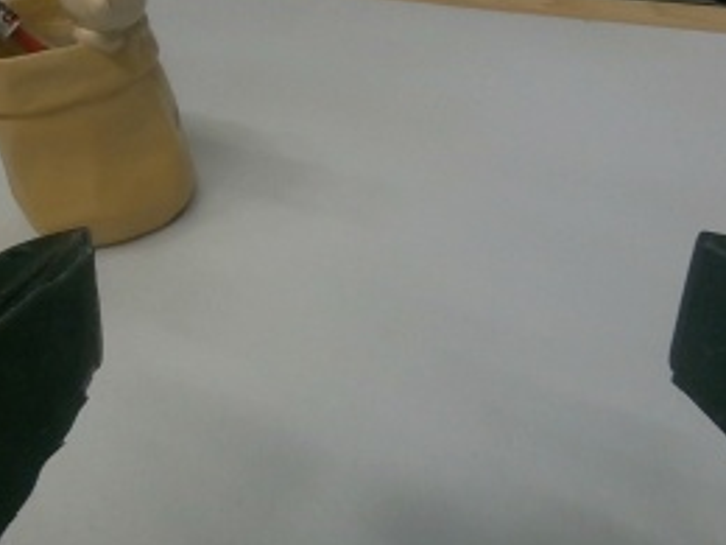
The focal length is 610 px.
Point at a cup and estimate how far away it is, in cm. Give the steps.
Pixel: (73, 102)
Edges: (0, 150), (166, 76)
Apparent span = √((166 − 0)² + (150 − 76)²) = 182 px
Physical span ≈ 6.3 cm
Depth = focal length × physical span / apparent span = 610 × 6.3 / 182 = 21.1 cm
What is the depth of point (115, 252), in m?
0.234
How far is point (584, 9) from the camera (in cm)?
43.2
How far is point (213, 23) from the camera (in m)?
0.410
